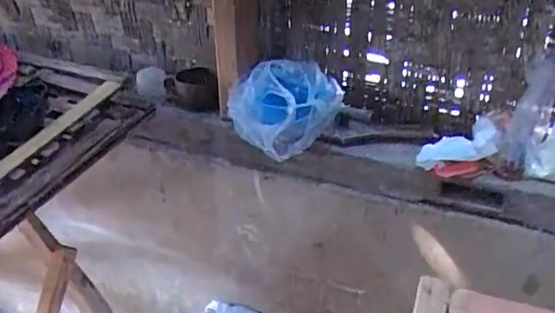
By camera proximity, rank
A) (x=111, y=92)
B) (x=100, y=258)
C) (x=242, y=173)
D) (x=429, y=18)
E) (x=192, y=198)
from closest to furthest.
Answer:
1. (x=111, y=92)
2. (x=429, y=18)
3. (x=242, y=173)
4. (x=192, y=198)
5. (x=100, y=258)

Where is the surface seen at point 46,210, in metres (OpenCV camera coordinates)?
(-0.528, 0.122, 1.267)

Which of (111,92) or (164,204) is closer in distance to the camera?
(111,92)

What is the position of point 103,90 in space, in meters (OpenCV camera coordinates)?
(-0.232, -0.088, 0.739)

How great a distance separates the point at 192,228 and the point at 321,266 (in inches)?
11.30

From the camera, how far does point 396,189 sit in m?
0.917

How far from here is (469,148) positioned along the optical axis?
865 mm

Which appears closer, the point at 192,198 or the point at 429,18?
the point at 429,18

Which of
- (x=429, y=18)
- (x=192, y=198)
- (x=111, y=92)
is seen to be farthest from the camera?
(x=192, y=198)

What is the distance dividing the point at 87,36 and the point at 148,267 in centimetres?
52.1

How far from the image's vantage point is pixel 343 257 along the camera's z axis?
1024 millimetres

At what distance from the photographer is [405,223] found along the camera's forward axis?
0.928 m

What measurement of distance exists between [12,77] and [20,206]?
231 mm

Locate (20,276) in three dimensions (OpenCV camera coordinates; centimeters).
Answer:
(-67.1, 31.1, 144.4)

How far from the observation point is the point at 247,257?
1.124m

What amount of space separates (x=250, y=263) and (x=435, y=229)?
1.297 feet

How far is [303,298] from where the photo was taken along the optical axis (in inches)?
44.34

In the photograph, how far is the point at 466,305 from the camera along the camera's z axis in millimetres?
530

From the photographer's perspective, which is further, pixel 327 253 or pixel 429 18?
pixel 327 253

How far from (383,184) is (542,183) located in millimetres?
240

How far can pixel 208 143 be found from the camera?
3.353 feet

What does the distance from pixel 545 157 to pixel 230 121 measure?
502 mm

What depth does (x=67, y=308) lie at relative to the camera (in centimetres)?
149.9
